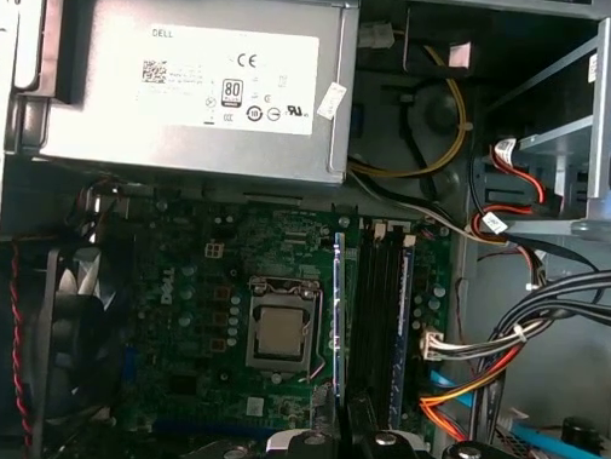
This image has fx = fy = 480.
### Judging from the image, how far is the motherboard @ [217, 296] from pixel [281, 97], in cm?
The distance is about 17.8 cm.

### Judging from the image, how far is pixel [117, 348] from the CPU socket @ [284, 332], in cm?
The distance is about 11.0 cm.

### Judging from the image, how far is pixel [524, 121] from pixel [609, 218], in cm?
The distance is about 9.9 cm.

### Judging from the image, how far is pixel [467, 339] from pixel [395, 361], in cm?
The distance is about 7.1 cm.

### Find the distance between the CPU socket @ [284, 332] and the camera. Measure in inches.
Roughly 13.4 in.

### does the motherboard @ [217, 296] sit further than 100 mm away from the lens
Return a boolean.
true

